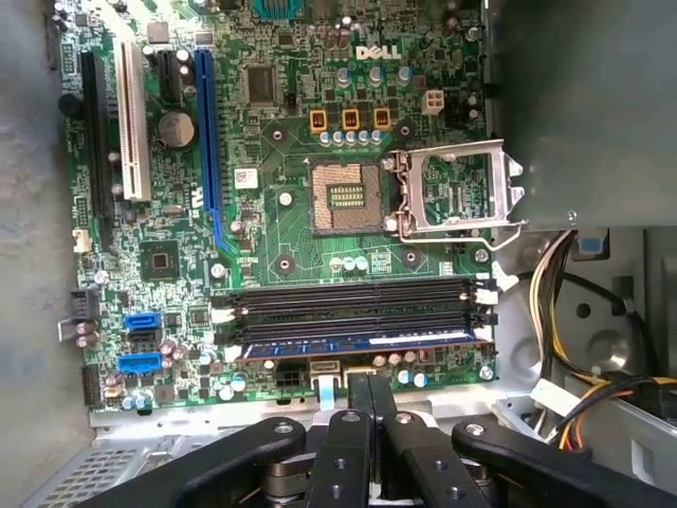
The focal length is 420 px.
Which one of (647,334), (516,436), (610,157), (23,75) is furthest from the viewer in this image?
(647,334)

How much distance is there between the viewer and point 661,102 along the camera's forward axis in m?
0.137

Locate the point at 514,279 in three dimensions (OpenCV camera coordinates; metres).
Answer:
(0.108, 0.013, 0.256)

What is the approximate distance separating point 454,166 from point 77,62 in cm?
22.6

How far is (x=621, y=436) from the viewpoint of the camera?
0.710ft

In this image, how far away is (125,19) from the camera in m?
0.236

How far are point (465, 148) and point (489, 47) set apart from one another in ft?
0.246

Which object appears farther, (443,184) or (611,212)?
(443,184)

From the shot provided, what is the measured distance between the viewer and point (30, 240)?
0.209m

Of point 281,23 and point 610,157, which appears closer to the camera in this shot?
point 610,157

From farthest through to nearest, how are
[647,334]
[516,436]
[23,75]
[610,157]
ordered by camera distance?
[647,334] → [23,75] → [610,157] → [516,436]

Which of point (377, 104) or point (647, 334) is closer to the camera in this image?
point (377, 104)

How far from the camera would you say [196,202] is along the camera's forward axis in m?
0.243

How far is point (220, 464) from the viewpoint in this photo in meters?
0.092

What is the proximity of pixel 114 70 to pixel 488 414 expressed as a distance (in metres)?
0.303

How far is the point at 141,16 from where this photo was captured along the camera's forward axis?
236 millimetres

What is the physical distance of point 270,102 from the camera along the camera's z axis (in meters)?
0.243

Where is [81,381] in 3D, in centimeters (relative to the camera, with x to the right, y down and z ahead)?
(-14.9, 7.1, 24.0)

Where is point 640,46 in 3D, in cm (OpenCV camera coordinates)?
(10.5, -7.4, 14.4)

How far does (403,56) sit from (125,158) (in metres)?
0.169

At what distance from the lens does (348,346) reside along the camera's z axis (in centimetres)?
23.0

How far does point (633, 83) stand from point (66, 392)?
11.85 inches

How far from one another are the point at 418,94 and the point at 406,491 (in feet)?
0.712
